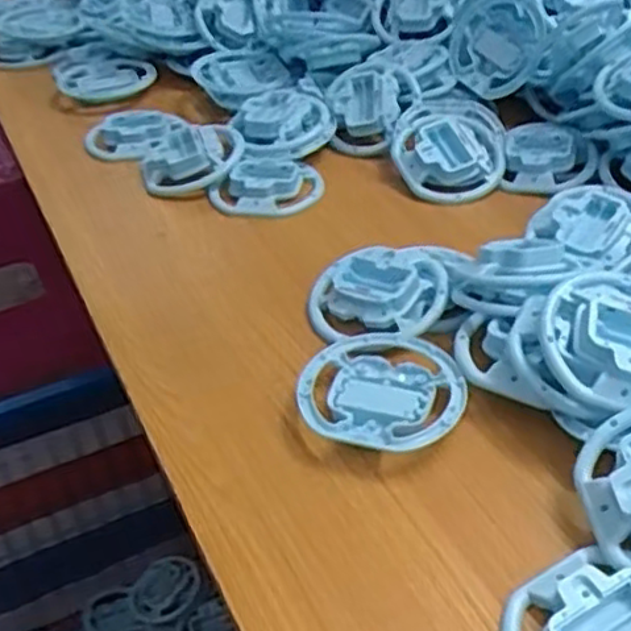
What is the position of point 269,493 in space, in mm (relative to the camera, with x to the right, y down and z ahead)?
(-27, 105, 491)

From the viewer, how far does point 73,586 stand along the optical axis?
1.172m

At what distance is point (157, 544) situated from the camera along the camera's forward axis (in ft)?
3.947

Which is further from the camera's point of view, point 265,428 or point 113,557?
point 113,557

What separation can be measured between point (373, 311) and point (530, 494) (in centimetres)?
17.6

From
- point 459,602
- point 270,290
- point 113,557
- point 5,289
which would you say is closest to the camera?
point 459,602

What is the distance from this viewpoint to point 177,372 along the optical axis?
0.584 m

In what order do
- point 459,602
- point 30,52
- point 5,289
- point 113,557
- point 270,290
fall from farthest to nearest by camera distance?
point 5,289, point 113,557, point 30,52, point 270,290, point 459,602

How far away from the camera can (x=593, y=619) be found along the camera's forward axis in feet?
1.292

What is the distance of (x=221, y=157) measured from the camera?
0.769 metres

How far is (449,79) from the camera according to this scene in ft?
2.716

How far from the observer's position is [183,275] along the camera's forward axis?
667 millimetres

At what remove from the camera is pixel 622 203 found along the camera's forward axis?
61.2cm

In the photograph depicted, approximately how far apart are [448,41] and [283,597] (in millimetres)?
620

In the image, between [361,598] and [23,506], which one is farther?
[23,506]

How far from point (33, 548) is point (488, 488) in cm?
80.8

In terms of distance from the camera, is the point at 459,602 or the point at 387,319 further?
the point at 387,319

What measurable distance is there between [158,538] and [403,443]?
79.7 cm

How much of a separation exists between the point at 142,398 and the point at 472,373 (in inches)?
8.67

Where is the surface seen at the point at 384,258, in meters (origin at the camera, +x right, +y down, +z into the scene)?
(0.051, -0.042, 0.604)

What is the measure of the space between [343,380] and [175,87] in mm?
534

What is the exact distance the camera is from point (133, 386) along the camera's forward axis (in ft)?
1.865

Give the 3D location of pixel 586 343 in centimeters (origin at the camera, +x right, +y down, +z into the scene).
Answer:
(16.1, 1.7, 47.5)
